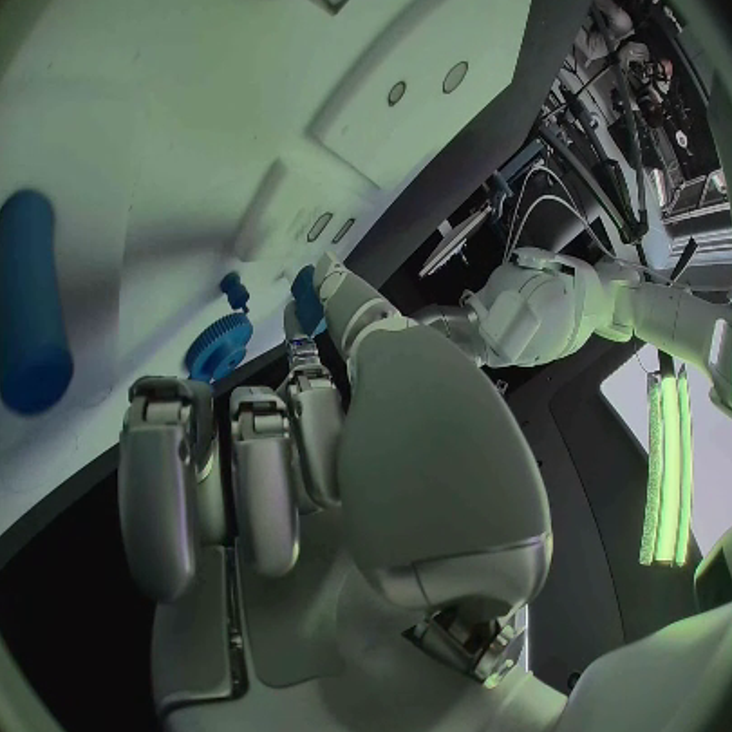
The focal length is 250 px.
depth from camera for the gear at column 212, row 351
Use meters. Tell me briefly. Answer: It's roughly 0.168 metres from the lens.
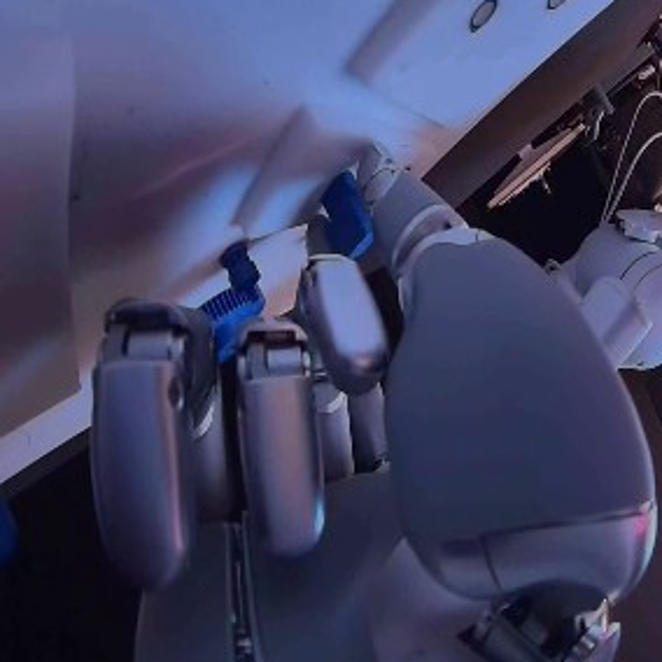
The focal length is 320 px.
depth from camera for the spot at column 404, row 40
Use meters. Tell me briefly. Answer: It's roughly 0.075 metres from the lens.
